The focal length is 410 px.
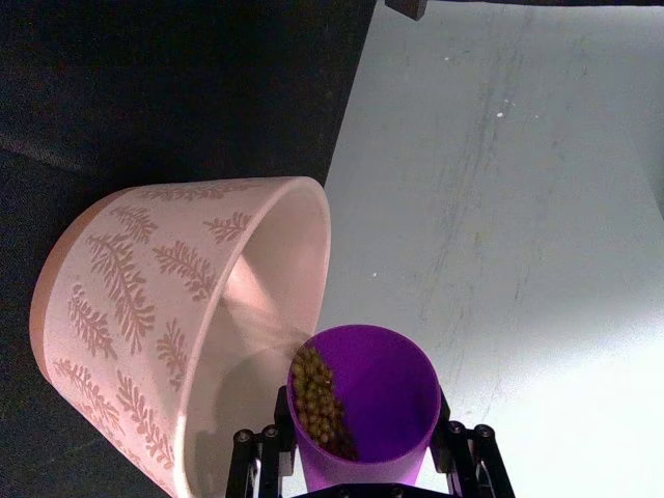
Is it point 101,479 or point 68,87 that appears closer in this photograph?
point 68,87

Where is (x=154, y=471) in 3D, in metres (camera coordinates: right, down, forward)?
(-0.053, 0.067, 0.122)

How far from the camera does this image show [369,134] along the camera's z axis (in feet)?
2.440

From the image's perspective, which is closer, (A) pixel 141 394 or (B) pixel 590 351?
(A) pixel 141 394

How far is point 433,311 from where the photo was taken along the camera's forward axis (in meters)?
0.689

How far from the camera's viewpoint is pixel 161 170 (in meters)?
0.194

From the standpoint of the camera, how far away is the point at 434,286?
2.274 ft

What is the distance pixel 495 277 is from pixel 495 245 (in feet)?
0.176

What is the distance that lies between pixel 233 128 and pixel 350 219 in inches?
19.55

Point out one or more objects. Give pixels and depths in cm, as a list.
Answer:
- bowl (135,291): 12.0 cm

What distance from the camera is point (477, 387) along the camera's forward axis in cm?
66.2

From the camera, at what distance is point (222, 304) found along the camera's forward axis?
0.228m

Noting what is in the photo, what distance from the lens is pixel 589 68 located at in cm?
67.7

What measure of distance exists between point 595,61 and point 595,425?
0.589 m

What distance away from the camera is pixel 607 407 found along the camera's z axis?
620 mm

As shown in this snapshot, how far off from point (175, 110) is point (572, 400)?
696 mm

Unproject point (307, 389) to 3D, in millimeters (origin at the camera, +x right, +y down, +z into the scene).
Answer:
(-9, 52, 153)
